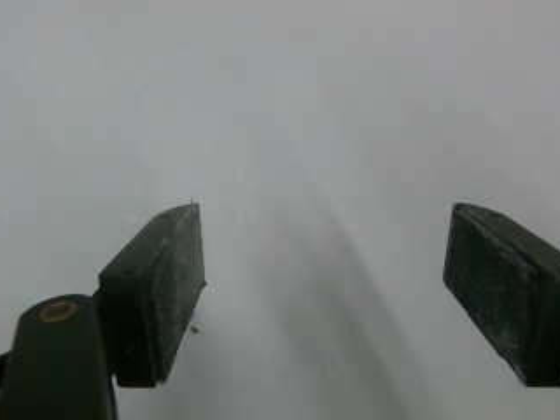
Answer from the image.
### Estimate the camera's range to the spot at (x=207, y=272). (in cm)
13.7 centimeters

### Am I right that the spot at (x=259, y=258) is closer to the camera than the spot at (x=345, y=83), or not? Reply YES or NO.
YES

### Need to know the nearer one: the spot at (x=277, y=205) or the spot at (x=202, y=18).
the spot at (x=277, y=205)

